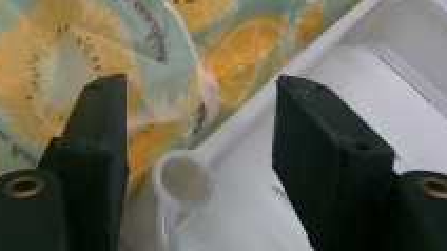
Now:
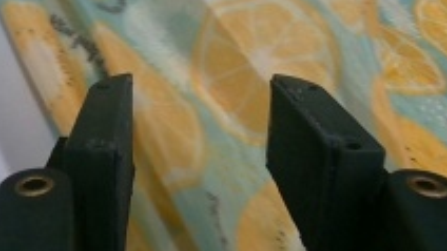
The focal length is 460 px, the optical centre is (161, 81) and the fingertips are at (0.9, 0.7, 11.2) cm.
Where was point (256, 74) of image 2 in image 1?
out of view
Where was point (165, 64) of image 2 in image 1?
out of view
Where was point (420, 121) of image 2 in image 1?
out of view
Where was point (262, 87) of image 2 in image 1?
out of view
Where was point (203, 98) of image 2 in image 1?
out of view
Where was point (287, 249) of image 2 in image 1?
[48, 73]
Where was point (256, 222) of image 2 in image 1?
[7, 52]
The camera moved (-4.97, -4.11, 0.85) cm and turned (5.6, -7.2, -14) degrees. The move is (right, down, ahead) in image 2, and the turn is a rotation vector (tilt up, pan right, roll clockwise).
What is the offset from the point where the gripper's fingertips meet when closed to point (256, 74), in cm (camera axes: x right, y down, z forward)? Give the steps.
Same point in image 1: out of view, so can't triangulate
Estimated depth ≈ 14.1 cm
Right of the camera = (x − centre x) × depth ÷ focal length = (256 − 161) × 14.1 ÷ 460 = 2.9 cm
Down from the camera = (y − centre y) × depth ÷ focal length = (74 − 81) × 14.1 ÷ 460 = -0.2 cm
Offset = (right, down, depth) − fingertips = (2.9, -0.2, 14.1) − (0.9, 0.7, 11.2) = (2.0, -0.9, 2.9) cm
Between the fingers? no
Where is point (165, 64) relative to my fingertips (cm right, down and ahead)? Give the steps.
Same point in image 1: out of view, so can't triangulate
Estimated depth ≈ 15.0 cm
Right of the camera = (x − centre x) × depth ÷ focal length = (165 − 161) × 15.0 ÷ 460 = 0.1 cm
Down from the camera = (y − centre y) × depth ÷ focal length = (64 − 81) × 15.0 ÷ 460 = -0.6 cm
Offset = (right, down, depth) − fingertips = (0.1, -0.6, 15.0) − (0.9, 0.7, 11.2) = (-0.8, -1.3, 3.8) cm
Between the fingers? no
